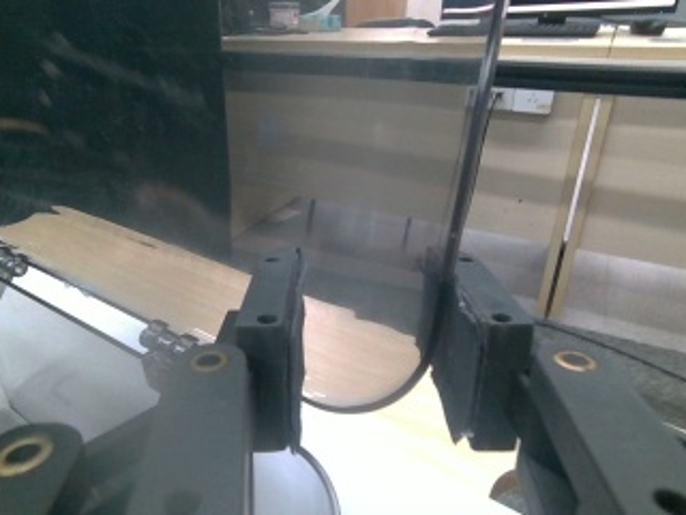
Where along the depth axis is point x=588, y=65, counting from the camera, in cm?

Roughly 74.6 centimeters.

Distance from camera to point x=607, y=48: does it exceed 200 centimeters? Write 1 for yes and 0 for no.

0

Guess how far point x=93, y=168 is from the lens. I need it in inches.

Approximately 6.5 inches.

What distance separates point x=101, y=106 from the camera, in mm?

157 millimeters, roughly.

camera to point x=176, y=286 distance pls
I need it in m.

Approximately 0.151 meters.

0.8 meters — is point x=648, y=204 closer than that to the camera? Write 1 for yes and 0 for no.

0

